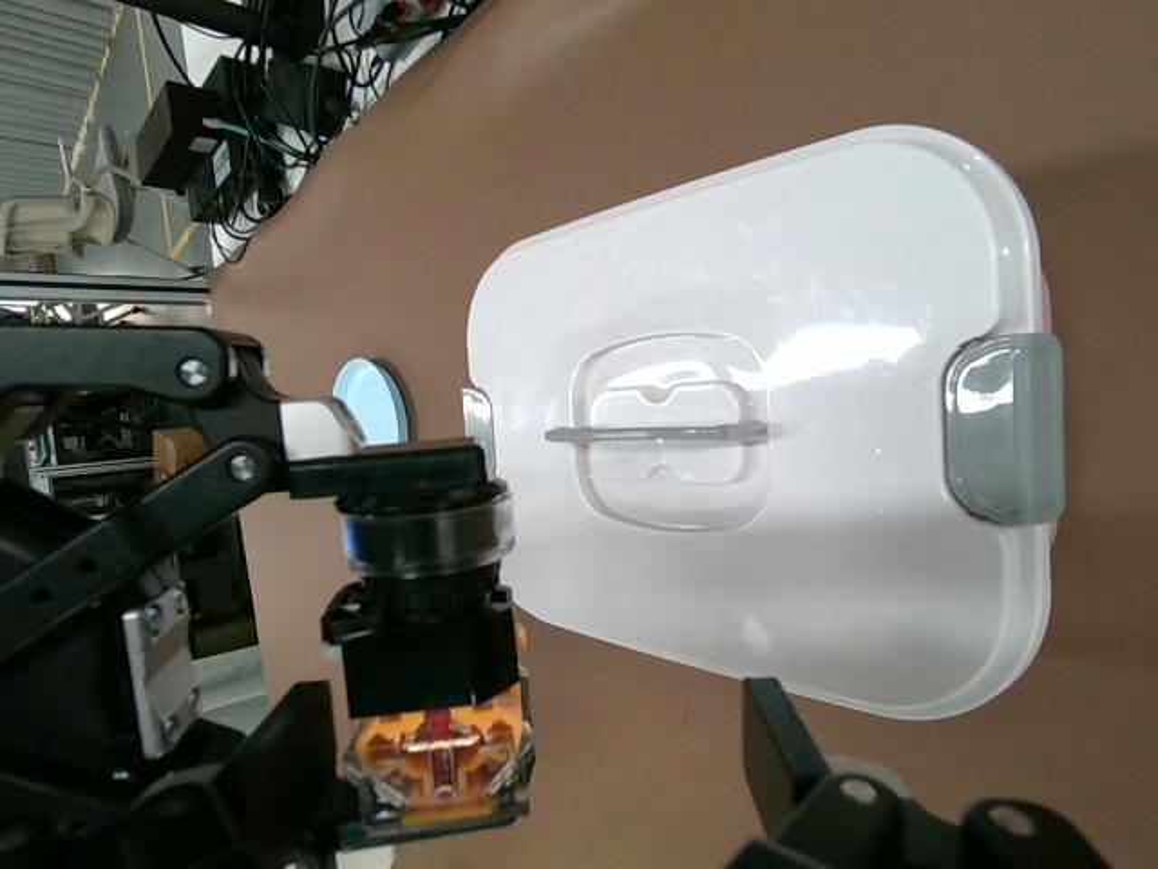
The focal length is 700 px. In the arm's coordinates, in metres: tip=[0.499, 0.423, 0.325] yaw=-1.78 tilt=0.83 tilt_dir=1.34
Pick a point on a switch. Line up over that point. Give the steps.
Switch: at (427, 679)
Going straight down, the gripper lands at: (537, 692)
Error right in the image ≈ 0.012 m, after correcting for the viewing angle (in raw pixels, the point is left of the landing spot)
Error up in the image ≈ 0.018 m
Image right, in the arm's axes = (cos(yaw), sin(yaw)) = (cos(-1.78), sin(-1.78)) = (-0.208, -0.978)
Image up, in the arm's axes = (-sin(yaw), cos(yaw)) = (0.978, -0.208)
Move = error right * image right + error up * image up = 0.012 * (-0.208, -0.978) + 0.018 * (0.978, -0.208) = (0.015, -0.015) m
Target = tip + move = (0.499, 0.423) + (0.015, -0.015) = (0.514, 0.408) m
Distance to move = sqrt(0.015^2 + (-0.015)^2) = 0.021 m
Lined up before the move (within 0.02 m)? 0.021 >= 0.02, so no
